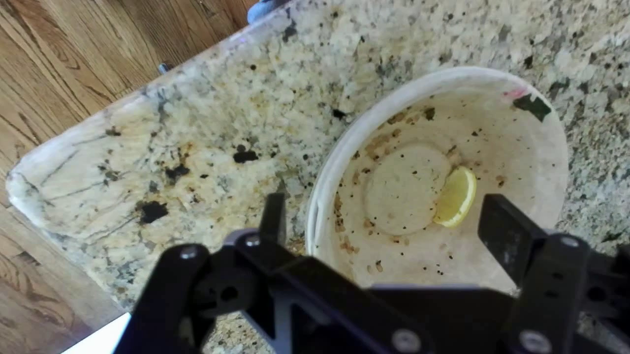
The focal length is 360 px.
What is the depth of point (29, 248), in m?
1.141
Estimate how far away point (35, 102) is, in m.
1.012
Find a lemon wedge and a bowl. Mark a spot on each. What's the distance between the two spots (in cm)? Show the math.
Lemon wedge: pixel (454, 203), depth ≈ 31.3 cm
Bowl: pixel (469, 118), depth ≈ 28.3 cm
Difference across the image ≈ 6.8 cm
Depth difference = 31.3 - 28.3 = 3.0 cm
Total distance = √(difference across the image² + depth difference²) = √(6.8² + 3.0²) = 7.4 cm
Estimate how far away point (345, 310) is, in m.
0.079
